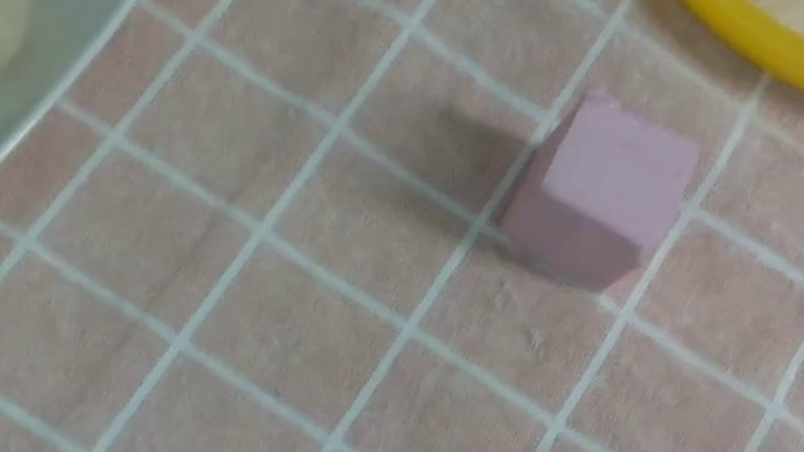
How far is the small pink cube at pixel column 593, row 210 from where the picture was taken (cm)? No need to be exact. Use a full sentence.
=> The small pink cube at pixel column 593, row 210 has a depth from the camera of 30 centimetres.
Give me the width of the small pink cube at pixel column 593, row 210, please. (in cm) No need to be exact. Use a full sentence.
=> The estimated width of the small pink cube at pixel column 593, row 210 is 4 centimetres.
